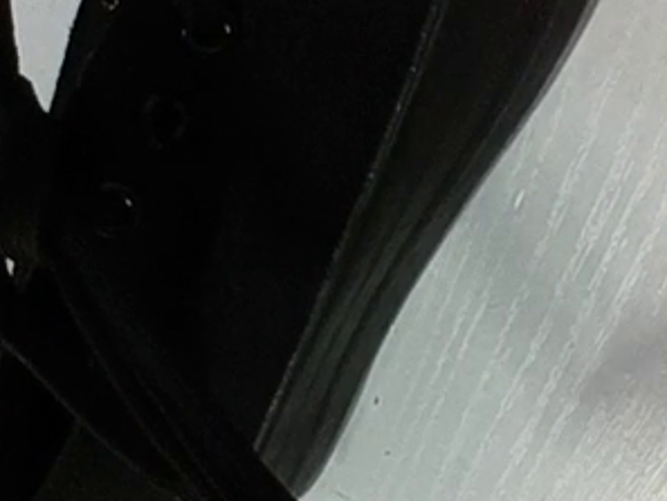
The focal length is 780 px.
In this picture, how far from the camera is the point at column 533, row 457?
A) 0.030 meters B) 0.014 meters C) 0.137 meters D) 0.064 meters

C

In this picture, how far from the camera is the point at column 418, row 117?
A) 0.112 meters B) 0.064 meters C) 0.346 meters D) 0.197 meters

A

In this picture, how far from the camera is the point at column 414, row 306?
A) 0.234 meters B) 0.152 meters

B

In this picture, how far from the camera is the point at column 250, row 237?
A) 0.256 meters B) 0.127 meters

B

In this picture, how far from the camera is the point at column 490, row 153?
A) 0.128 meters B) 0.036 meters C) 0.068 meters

A

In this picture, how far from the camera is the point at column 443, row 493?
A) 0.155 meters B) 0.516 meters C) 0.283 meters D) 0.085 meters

A

